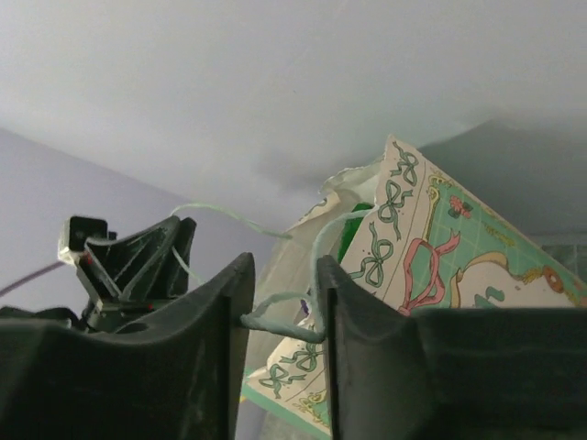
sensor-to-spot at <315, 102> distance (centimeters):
26
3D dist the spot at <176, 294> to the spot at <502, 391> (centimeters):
34
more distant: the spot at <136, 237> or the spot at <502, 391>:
spot at <136, 237>
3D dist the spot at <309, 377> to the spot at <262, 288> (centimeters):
14
